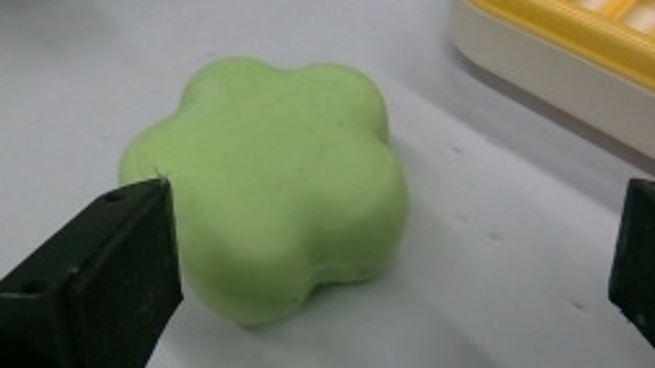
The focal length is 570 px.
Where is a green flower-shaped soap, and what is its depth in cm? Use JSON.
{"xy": [267, 151], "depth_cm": 11.8}
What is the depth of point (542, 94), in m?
0.158
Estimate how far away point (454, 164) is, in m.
0.158
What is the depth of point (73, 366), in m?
0.064
